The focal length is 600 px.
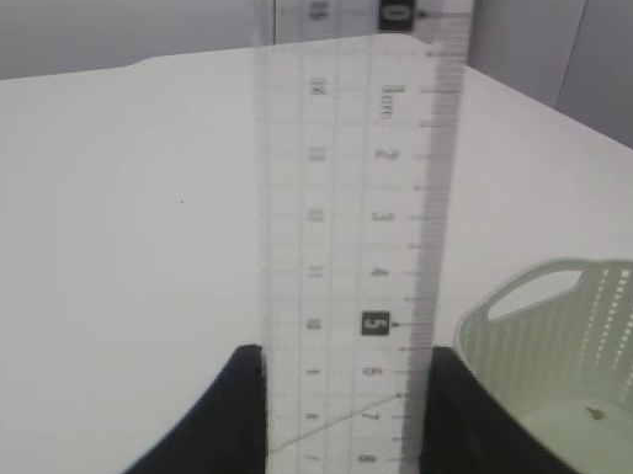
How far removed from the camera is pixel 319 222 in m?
0.100

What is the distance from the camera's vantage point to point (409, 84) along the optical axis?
0.090 meters

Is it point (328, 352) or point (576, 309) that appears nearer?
point (328, 352)

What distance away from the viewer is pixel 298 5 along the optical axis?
0.086m

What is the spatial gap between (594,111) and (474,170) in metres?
0.456

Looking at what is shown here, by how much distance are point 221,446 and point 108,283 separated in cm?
36.9

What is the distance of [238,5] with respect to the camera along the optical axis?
0.906m

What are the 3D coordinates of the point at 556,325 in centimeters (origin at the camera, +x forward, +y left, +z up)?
(32.9, -13.1, -4.8)

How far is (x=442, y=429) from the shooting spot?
0.098 meters

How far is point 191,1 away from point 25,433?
70.0 cm

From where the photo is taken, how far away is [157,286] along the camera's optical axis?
0.428 metres

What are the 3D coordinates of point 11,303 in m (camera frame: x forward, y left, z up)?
(0.407, 0.200, -0.044)

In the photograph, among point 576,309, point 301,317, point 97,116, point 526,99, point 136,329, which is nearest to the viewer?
point 301,317

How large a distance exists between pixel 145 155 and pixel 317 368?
19.85 inches

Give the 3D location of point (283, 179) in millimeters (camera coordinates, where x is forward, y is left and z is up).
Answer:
(97, 5, 9)

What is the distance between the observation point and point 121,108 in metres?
0.661

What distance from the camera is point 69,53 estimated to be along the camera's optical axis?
0.831 meters

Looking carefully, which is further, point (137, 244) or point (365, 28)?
point (137, 244)

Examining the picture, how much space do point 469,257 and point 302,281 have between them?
0.390 meters

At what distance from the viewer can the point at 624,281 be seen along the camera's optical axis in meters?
0.326

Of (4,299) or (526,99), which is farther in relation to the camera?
(526,99)

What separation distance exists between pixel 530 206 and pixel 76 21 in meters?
0.631

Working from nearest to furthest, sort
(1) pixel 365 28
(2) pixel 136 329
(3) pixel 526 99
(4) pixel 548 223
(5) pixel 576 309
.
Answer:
1. (1) pixel 365 28
2. (5) pixel 576 309
3. (2) pixel 136 329
4. (4) pixel 548 223
5. (3) pixel 526 99
